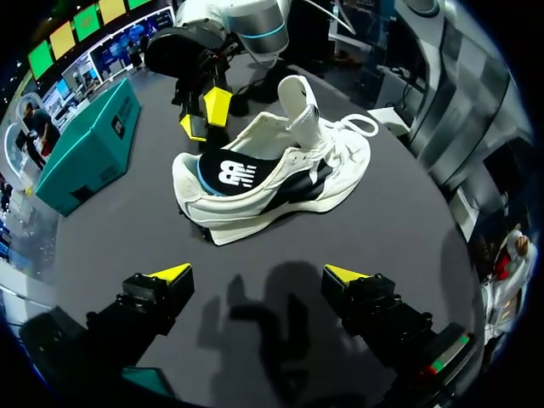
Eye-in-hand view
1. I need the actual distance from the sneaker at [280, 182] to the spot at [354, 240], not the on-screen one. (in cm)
14.1cm
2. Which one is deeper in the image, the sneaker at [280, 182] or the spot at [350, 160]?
the spot at [350, 160]
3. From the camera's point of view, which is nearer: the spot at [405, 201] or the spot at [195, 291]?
the spot at [195, 291]
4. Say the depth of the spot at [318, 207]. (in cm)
23.4cm
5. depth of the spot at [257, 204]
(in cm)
18.0cm
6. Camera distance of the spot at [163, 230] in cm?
24.6cm
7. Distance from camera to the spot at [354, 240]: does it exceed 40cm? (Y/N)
N
